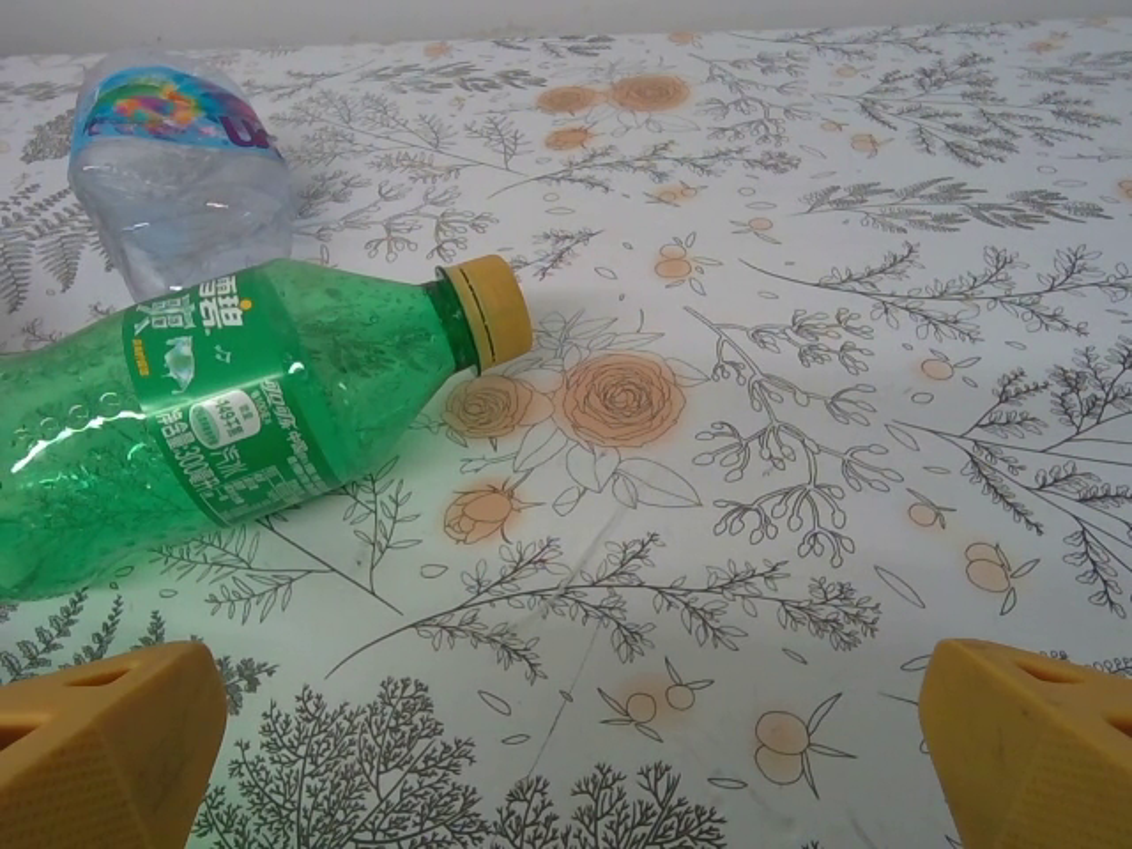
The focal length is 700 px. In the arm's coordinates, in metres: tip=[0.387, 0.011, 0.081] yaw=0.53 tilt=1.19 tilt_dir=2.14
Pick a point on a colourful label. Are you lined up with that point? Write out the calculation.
Colourful label: pixel (163, 103)
Where the gripper would land if lowered vertically: (600, 803)
Gap right in the picture ≈ -0.150 m
Gap up in the picture ≈ 0.220 m
Picture right, in the arm's axes = (cos(yaw), sin(yaw)) = (cos(0.53), sin(0.53)) = (0.863, 0.506)
Picture up, in the arm's axes = (-sin(yaw), cos(yaw)) = (-0.506, 0.863)
Move = gap right × picture right + gap up × picture up = -0.150 × (0.863, 0.506) + 0.220 × (-0.506, 0.863) = (-0.241, 0.114) m
Goal = tip + move = (0.387, 0.011) + (-0.241, 0.114) = (0.146, 0.125) m
Length of the move = √((-0.241)² + 0.114²) = 0.267 m
Lined up (within 0.02 m)? 0.267 ≥ 0.02, so no
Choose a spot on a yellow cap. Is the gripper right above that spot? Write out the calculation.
Yellow cap: pixel (496, 312)
Where the gripper would land if lowered vertically: (600, 803)
Gap right in the picture ≈ -0.022 m
Gap up in the picture ≈ 0.110 m
Picture right, in the arm's axes = (cos(yaw), sin(yaw)) = (cos(0.53), sin(0.53)) = (0.863, 0.506)
Picture up, in the arm's axes = (-sin(yaw), cos(yaw)) = (-0.506, 0.863)
Move = gap right × picture right + gap up × picture up = -0.022 × (0.863, 0.506) + 0.110 × (-0.506, 0.863) = (-0.075, 0.084) m
Goal = tip + move = (0.387, 0.011) + (-0.075, 0.084) = (0.312, 0.095) m
Length of the move = √((-0.075)² + 0.084²) = 0.113 m
Lined up (within 0.02 m)? 0.113 ≥ 0.02, so no
